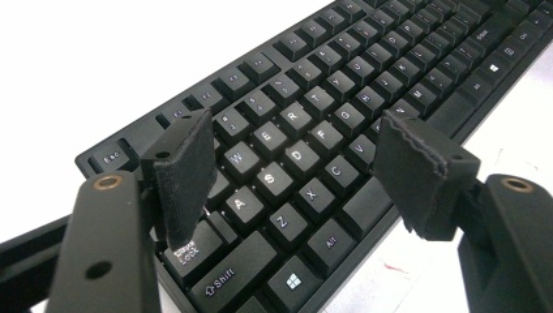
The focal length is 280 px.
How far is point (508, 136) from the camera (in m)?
0.184
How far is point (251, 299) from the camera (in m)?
0.113
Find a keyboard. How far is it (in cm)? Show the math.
Location: (423, 59)
Endpoints: (282, 33), (397, 220)
Apparent span = √((397 − 282)² + (220 − 33)²) = 220 px
Physical span ≈ 13.0 cm
Depth = focal length × physical span ÷ apparent span = 280 × 13.0 ÷ 220 = 16.5 cm
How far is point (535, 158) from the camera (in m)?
0.178
